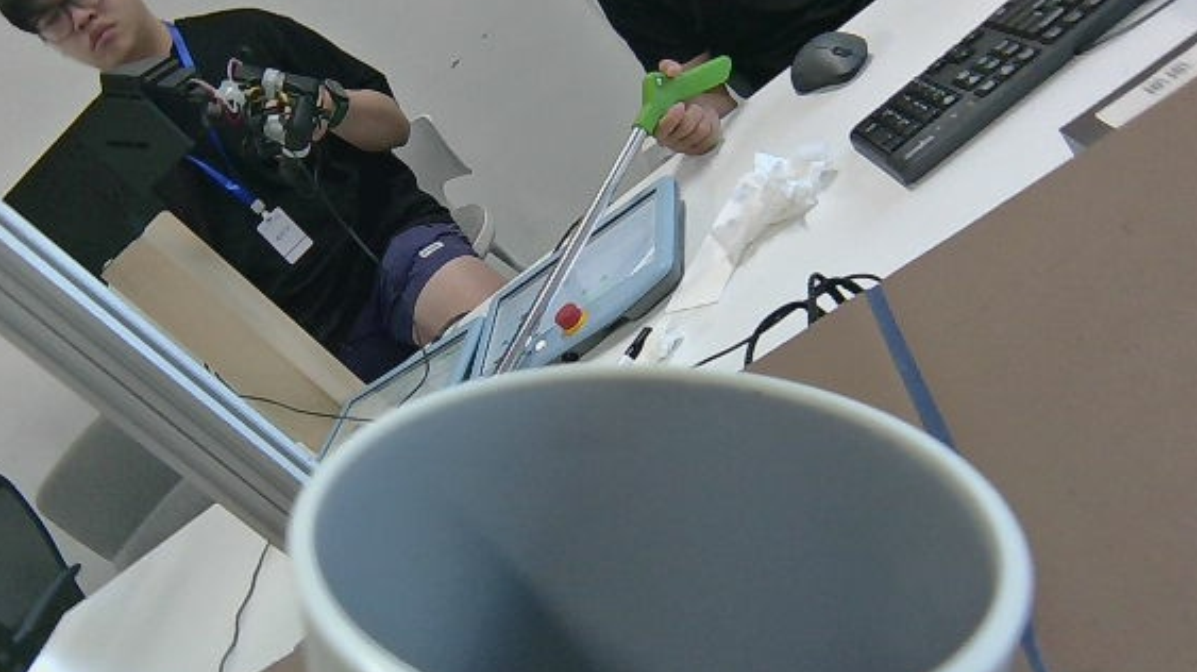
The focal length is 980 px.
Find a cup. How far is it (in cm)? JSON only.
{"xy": [643, 617], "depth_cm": 16.0}
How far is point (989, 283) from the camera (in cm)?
52.8
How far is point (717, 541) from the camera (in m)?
0.154
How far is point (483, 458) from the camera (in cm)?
14.7
